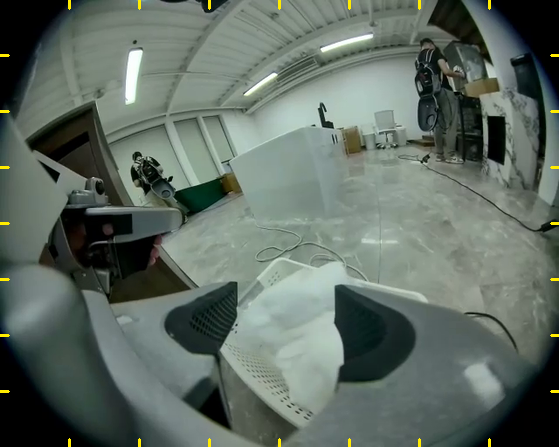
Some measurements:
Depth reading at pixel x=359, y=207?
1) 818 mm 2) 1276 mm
1) 818 mm
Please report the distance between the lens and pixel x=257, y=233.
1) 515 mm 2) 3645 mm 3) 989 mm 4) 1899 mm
3) 989 mm
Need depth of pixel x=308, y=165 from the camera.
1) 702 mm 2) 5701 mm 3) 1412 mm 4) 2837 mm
1) 702 mm
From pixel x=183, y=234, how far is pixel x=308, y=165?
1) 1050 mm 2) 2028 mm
2) 2028 mm
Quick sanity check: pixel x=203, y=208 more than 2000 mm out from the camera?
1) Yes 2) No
1) Yes
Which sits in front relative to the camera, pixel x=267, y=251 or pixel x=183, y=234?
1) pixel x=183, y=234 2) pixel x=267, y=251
2) pixel x=267, y=251
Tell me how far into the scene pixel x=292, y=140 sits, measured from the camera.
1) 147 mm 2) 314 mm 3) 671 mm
3) 671 mm
